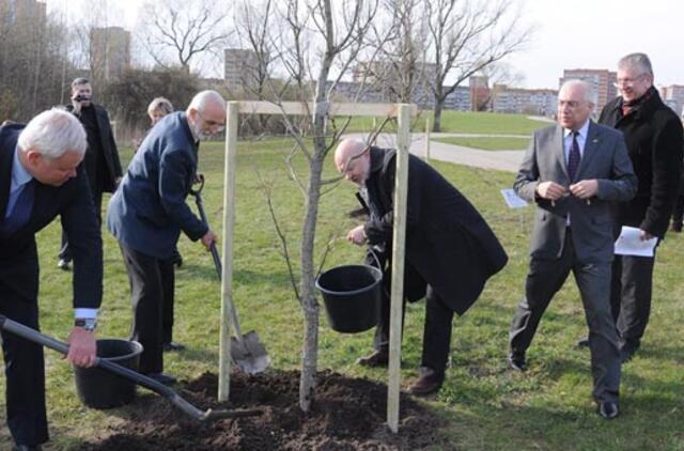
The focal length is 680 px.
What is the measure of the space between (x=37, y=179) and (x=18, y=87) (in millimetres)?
22045

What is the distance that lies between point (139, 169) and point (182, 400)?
4.99ft

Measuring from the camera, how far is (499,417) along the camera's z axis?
404 centimetres

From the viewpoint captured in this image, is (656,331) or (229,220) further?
(656,331)

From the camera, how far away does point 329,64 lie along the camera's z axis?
339 cm

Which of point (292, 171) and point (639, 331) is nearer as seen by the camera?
point (292, 171)

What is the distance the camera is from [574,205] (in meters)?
4.01

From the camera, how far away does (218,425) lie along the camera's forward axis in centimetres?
362

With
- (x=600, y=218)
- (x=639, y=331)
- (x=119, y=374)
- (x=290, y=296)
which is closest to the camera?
(x=119, y=374)

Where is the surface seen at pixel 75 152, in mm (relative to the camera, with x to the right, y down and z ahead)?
(-1104, -303, 2797)

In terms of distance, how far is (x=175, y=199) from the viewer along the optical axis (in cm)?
404

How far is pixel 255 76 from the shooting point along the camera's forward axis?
11.5 ft

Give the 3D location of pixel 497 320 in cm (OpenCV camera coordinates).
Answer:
(135, 82, 587)

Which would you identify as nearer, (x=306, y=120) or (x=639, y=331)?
(x=306, y=120)

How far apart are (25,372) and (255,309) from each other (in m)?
2.97

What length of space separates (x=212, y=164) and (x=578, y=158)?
611 inches

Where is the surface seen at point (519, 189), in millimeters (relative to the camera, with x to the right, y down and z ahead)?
(1142, -230, 4336)

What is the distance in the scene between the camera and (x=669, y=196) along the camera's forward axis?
448 cm

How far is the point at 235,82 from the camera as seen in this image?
462cm

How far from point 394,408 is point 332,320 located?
1.98 feet

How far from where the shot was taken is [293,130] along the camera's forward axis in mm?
3412

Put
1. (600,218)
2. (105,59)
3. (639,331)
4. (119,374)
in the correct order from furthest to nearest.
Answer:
(105,59), (639,331), (600,218), (119,374)

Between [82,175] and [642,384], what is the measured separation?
3.73 m
